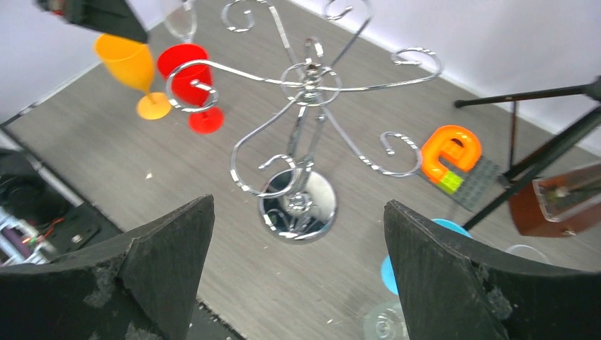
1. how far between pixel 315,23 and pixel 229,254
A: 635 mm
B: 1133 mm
A
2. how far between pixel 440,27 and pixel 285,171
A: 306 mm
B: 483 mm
B
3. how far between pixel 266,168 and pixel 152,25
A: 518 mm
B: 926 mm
A
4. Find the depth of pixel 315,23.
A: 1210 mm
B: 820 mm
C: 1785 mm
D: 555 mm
B
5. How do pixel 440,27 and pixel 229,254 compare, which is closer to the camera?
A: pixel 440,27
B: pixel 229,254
B
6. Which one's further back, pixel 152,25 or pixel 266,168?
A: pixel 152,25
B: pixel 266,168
A
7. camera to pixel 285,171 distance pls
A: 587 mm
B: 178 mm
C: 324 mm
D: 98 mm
A
